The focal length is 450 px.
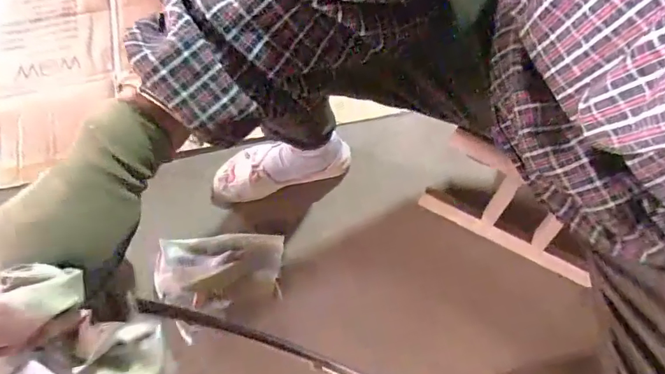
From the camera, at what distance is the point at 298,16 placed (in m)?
0.317

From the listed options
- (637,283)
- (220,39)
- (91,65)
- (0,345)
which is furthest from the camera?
(91,65)

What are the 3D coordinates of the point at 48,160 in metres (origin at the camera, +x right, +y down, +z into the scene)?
(-0.558, -0.052, 0.895)

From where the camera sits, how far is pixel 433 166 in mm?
826

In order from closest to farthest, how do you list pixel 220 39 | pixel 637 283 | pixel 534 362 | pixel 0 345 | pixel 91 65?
pixel 0 345 → pixel 220 39 → pixel 637 283 → pixel 534 362 → pixel 91 65

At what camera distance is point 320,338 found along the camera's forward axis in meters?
0.772

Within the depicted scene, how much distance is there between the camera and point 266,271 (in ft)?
2.606

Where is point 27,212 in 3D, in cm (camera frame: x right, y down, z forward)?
(-19.4, 1.6, 28.8)

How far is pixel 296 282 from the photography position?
79.8 cm

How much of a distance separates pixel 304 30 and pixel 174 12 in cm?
8.7

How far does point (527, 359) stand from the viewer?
0.736 m

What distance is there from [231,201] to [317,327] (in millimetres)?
270

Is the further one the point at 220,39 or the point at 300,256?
the point at 300,256

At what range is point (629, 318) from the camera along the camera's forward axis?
14.84 inches

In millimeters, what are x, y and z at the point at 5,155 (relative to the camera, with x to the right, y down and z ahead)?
(-633, -61, 881)

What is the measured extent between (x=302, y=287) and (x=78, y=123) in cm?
56.4

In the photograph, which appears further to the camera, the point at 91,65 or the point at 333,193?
the point at 91,65

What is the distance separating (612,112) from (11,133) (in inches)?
40.29

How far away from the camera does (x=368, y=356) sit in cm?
76.2

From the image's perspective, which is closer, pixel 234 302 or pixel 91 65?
pixel 234 302

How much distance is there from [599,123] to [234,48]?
23.5cm

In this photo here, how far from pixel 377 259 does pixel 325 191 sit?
158 millimetres

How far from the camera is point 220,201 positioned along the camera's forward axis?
2.729 feet
